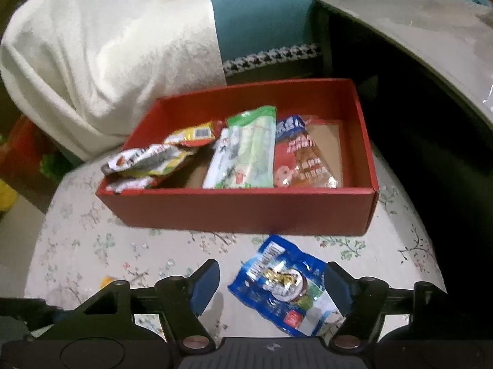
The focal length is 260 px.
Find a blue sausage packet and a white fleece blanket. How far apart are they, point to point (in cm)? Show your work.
Blue sausage packet: pixel (280, 282), depth ≈ 21.2 cm
White fleece blanket: pixel (92, 49), depth ≈ 27.2 cm
Difference in the image plane ≈ 43.5 cm
Depth difference = 27.2 - 21.2 = 6.0 cm
Distance = sqrt(difference in the image plane^2 + depth difference^2) = sqrt(43.5^2 + 6.0^2) = 43.9 cm
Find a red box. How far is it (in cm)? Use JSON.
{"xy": [303, 211], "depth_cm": 21.3}
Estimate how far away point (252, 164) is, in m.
0.27
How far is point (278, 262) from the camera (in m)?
0.22
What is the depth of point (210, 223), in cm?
25.0
